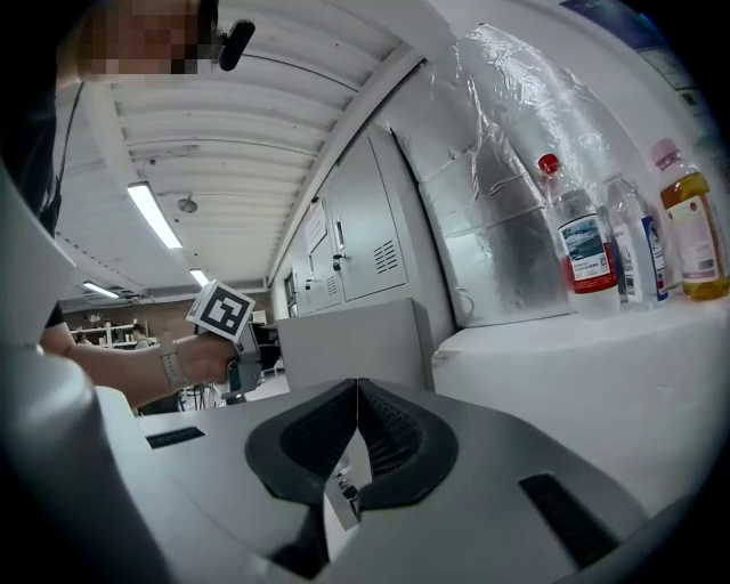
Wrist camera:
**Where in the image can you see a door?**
(x=368, y=234)

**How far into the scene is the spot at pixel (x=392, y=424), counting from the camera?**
66 mm.

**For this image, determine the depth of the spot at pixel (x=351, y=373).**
237 mm.

